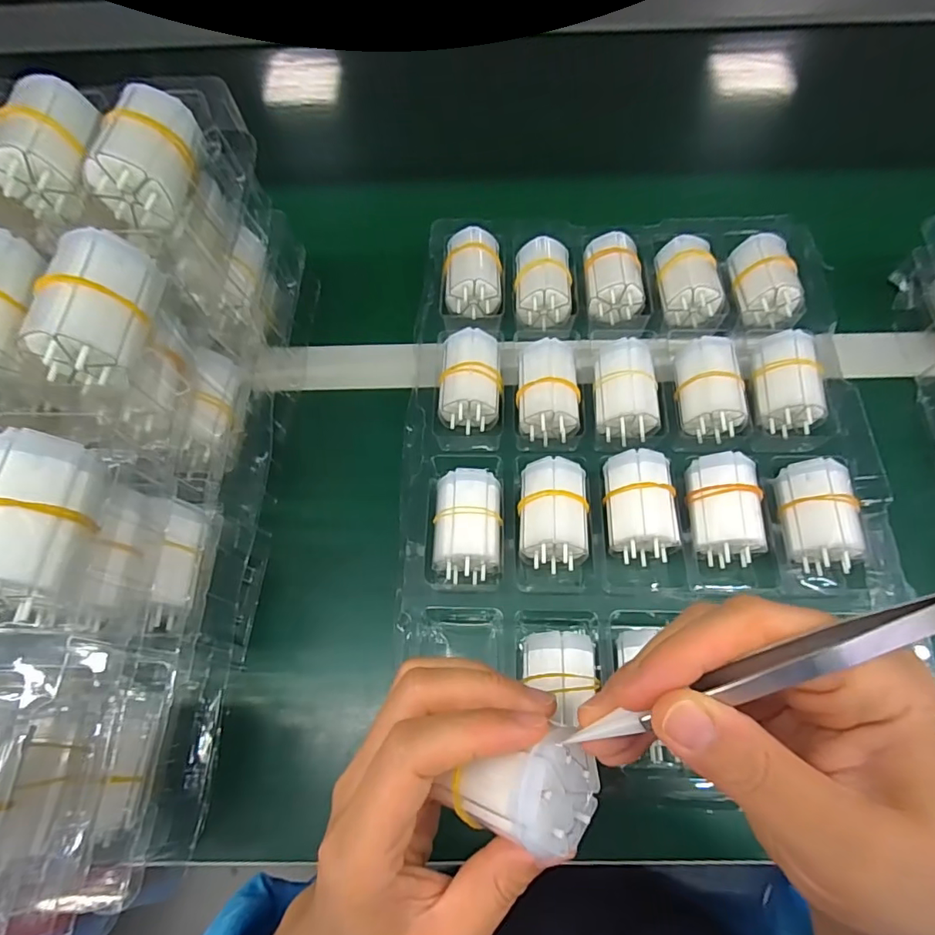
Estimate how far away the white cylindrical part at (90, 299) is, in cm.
21.6
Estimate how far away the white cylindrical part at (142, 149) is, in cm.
24.9
